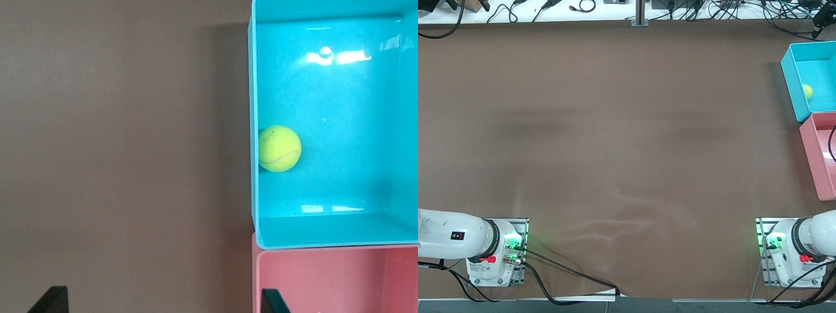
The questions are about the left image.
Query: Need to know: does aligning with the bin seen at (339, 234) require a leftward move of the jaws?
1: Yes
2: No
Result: 2
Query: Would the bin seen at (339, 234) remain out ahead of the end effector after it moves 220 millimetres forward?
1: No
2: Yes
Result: 2
